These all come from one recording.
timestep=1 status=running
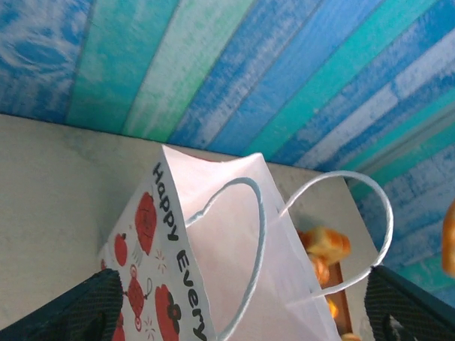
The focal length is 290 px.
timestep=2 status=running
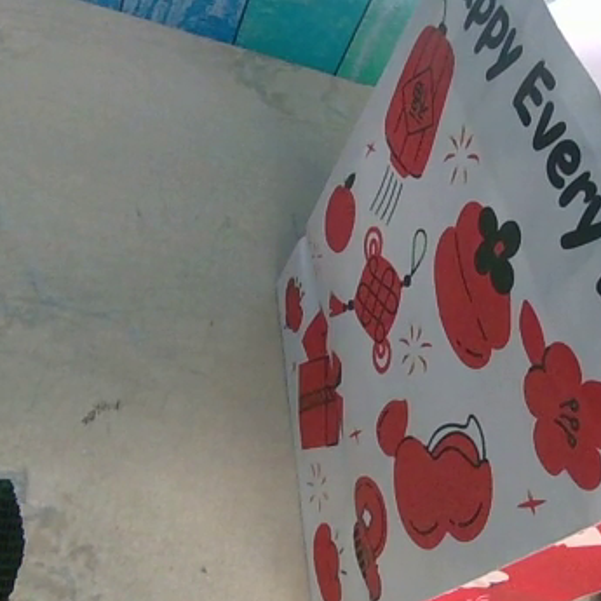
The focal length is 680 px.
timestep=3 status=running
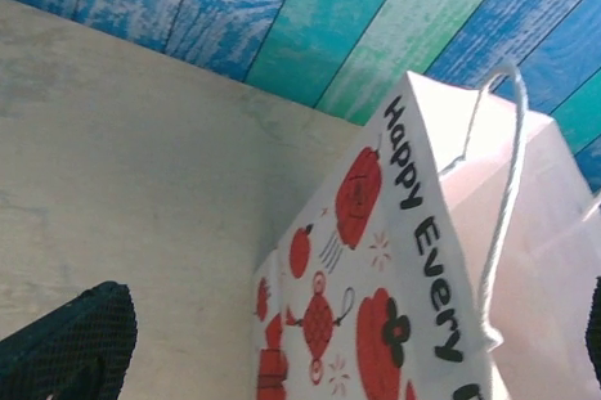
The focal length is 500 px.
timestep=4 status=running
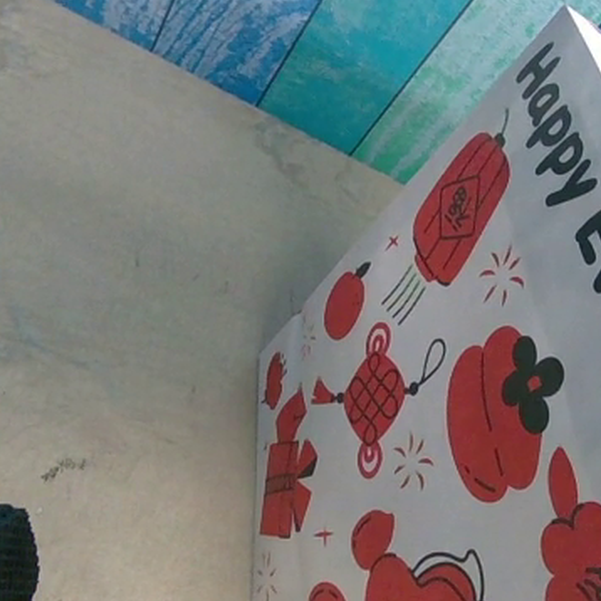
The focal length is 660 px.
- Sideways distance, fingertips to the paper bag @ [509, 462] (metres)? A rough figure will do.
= 0.06 right
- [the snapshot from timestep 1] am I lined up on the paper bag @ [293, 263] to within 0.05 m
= Nope.
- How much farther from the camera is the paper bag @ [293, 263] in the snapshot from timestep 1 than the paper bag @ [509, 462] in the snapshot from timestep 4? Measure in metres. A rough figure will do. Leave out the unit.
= 0.05
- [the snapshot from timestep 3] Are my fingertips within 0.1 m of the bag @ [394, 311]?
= Nope.
